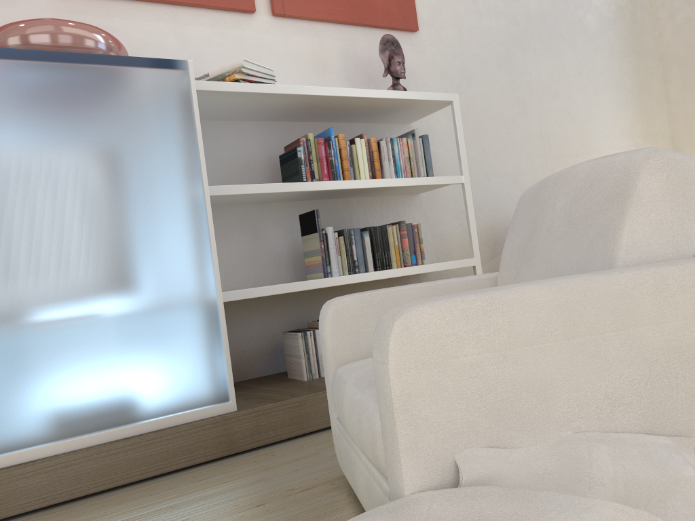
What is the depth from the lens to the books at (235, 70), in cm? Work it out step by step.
Opposite edges: (195, 78), (275, 82)
True size across the view ≈ 39.7 cm
Size in the image = √((275 − 195)² + (82 − 78)²) = 80 px
Focal length ≈ 600 px
Distance from the camera = focal length × true size / size in the image = 600 × 39.7 / 80 = 297.8 cm
